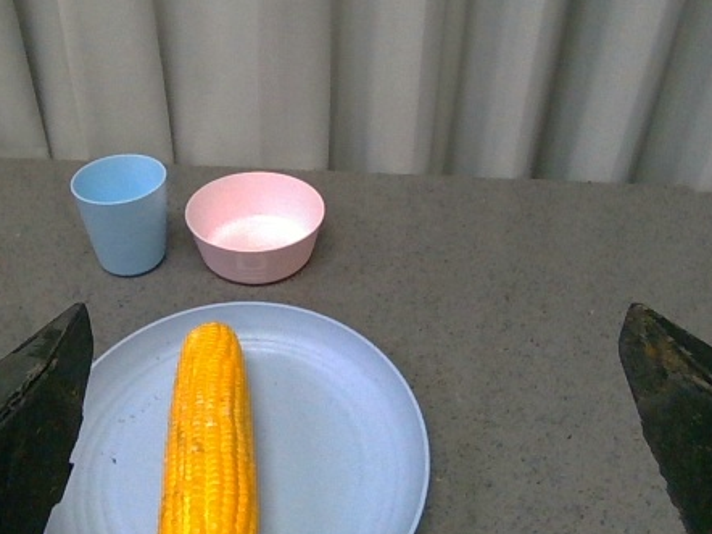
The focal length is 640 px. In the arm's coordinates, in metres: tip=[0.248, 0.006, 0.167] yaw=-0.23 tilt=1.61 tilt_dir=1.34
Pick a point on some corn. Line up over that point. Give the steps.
Corn: at (210, 491)
Going straight down, the gripper lands: below the picture
Error right in the picture: about -0.055 m
Error up in the picture: about 0.132 m
Picture right, in the arm's axes = (cos(yaw), sin(yaw)) = (cos(-0.23), sin(-0.23)) = (0.974, -0.228)
Picture up, in the arm's axes = (-sin(yaw), cos(yaw)) = (0.228, 0.974)
Move = error right * picture right + error up * picture up = -0.055 * (0.974, -0.228) + 0.132 * (0.228, 0.974) = (-0.023, 0.141) m
Goal = tip + move = (0.248, 0.006) + (-0.023, 0.141) = (0.225, 0.147) m
Distance to move = sqrt((-0.023)^2 + 0.141^2) = 0.143 m
Lined up before the move (within 0.02 m)? 0.143 >= 0.02, so no
